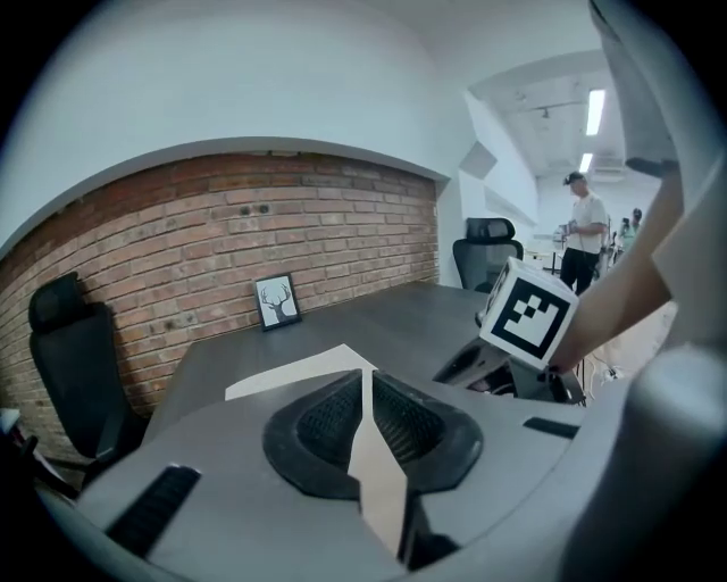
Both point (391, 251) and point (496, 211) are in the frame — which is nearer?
point (391, 251)

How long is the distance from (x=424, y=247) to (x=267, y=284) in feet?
3.045

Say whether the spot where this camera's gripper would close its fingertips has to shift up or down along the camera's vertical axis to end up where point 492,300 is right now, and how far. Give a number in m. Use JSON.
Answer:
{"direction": "up", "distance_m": 0.043}

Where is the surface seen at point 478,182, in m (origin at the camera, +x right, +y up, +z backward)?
(0.861, 0.816, -1.053)

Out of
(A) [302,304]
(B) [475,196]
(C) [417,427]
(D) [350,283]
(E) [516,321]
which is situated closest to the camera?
(C) [417,427]

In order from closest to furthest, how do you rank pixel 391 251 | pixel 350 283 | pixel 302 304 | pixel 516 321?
1. pixel 516 321
2. pixel 302 304
3. pixel 350 283
4. pixel 391 251

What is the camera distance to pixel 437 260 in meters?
1.176

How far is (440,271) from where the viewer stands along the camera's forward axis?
1.196 meters

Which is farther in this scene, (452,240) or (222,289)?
(452,240)

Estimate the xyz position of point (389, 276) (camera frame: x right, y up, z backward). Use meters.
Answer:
(0.126, 0.066, -0.949)

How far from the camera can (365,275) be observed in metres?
0.864

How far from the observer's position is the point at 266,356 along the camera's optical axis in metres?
0.420

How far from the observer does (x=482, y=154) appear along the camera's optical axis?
836 mm

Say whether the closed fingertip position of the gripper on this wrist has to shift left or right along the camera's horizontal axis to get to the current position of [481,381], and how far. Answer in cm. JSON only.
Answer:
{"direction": "right", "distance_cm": 10.3}

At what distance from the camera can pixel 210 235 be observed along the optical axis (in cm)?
47.9

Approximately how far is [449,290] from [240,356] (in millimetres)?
911

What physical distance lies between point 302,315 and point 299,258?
0.777ft

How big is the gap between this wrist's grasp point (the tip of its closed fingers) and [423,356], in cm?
31.5

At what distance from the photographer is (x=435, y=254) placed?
3.780 ft

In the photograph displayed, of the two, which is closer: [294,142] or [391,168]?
[294,142]

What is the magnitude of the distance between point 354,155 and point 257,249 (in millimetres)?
570

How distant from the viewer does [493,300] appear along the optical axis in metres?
0.128

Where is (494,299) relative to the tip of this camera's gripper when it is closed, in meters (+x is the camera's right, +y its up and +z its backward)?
(0.099, 0.044, -0.014)

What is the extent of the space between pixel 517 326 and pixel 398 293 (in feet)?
2.433

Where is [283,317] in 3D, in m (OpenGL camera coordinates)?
(-0.311, -0.109, -0.600)

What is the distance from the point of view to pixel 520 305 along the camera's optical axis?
10.4 cm

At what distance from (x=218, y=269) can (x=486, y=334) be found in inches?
29.91
